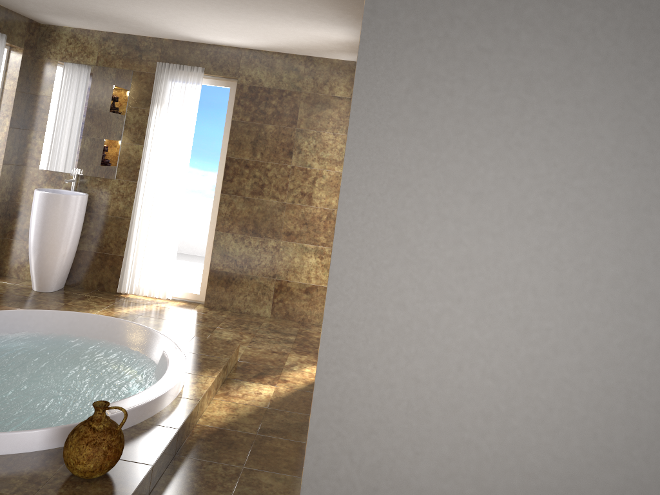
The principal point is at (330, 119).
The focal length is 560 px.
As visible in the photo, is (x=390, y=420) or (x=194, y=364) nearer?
(x=390, y=420)

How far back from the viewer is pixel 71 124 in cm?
547

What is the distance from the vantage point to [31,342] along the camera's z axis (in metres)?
3.62

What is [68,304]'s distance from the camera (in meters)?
4.78

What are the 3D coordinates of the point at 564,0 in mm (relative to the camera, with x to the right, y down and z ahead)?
(621, -315, 1476)

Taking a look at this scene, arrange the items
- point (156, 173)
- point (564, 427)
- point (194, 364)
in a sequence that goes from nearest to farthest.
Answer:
1. point (564, 427)
2. point (194, 364)
3. point (156, 173)

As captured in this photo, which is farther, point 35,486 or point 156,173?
point 156,173

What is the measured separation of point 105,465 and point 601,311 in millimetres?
1946

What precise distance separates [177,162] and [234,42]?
127 cm

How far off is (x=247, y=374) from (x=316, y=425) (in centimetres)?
260

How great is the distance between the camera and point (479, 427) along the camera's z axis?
4.57ft

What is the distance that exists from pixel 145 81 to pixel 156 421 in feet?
11.3

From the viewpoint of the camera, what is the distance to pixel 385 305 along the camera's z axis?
143 cm

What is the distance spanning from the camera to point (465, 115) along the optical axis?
1.46 m

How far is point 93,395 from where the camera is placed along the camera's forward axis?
118 inches

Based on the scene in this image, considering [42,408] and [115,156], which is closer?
[42,408]

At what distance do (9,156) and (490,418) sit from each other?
5306mm

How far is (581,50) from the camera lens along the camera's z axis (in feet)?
4.79

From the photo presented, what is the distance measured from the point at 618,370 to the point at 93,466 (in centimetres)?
194

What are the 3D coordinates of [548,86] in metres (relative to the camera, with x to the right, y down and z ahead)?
(0.57, -0.09, 1.46)

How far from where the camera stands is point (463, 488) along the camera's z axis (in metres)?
1.38

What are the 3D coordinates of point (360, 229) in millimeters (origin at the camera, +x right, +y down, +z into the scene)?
(80, 286, 1453)

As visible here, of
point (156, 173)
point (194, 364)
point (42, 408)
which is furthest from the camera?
point (156, 173)
